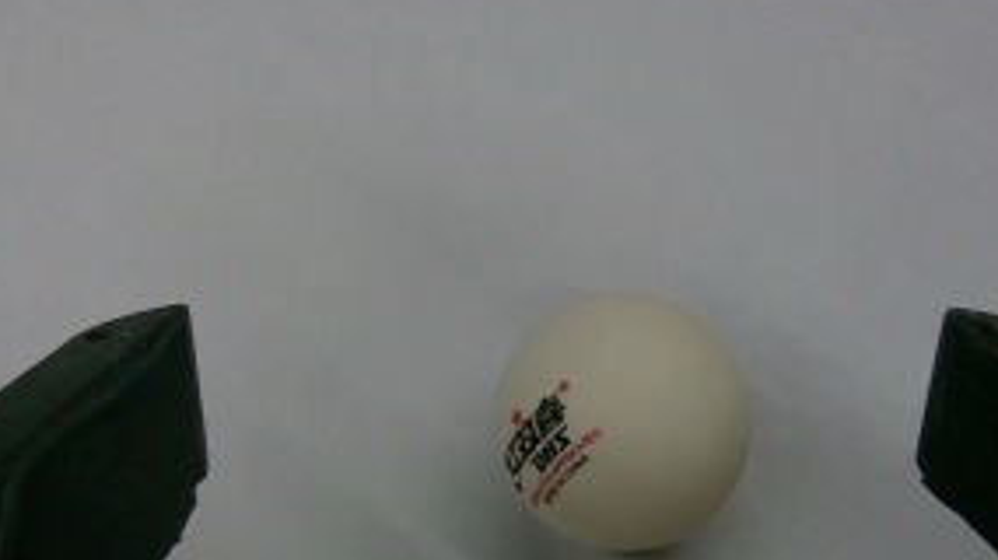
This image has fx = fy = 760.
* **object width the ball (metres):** 0.034
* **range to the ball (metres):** 0.104
